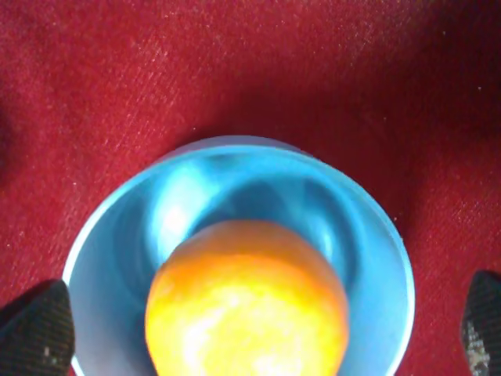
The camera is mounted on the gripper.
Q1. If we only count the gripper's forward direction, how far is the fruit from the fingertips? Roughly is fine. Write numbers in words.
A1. Two centimetres

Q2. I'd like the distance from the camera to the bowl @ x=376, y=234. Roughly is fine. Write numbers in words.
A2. Eighteen centimetres

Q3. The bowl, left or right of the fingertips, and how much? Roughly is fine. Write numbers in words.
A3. Four centimetres to the right

